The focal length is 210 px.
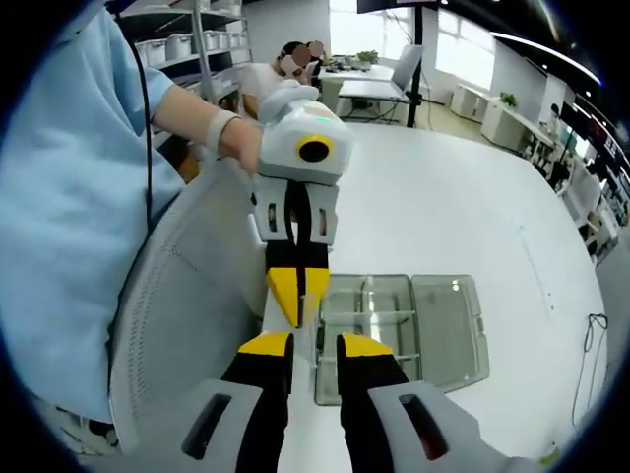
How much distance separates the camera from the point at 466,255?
31.0 centimetres

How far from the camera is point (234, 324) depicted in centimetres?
27.6

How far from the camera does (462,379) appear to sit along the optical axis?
0.169 meters

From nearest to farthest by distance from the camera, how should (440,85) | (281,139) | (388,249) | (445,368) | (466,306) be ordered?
(281,139)
(445,368)
(466,306)
(388,249)
(440,85)

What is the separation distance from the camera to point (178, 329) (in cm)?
19.8

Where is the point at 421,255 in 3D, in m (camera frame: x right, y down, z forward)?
(0.179, 0.026, 0.319)

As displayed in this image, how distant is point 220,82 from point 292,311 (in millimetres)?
2555

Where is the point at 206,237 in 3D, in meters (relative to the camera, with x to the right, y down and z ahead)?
(-0.152, -0.004, 0.261)

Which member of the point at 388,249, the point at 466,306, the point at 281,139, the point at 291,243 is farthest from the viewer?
the point at 388,249

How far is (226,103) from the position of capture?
6.042ft

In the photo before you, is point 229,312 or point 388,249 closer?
point 229,312

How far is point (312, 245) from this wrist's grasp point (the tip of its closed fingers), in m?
0.073

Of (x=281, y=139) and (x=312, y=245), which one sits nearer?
(x=281, y=139)

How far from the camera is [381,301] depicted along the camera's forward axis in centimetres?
27.8

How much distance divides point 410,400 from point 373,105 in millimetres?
3113

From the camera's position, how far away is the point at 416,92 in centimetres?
66.4

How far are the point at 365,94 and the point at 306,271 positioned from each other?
0.759 metres

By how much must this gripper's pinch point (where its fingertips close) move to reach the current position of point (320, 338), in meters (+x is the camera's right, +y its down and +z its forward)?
(0.001, 0.049, 0.091)

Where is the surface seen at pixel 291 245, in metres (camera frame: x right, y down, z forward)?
(-0.019, 0.004, 0.162)

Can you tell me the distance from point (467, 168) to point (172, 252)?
72.9 cm

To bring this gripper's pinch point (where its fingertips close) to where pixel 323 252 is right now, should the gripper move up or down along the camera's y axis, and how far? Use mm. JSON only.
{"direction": "up", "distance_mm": 52}

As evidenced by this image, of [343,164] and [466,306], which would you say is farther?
[466,306]

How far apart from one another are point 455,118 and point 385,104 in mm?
2093

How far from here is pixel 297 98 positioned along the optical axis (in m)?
0.141

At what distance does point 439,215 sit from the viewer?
0.372 meters

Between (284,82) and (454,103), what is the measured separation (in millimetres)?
5011

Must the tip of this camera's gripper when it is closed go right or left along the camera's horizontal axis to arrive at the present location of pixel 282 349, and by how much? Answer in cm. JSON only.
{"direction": "left", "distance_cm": 2.0}
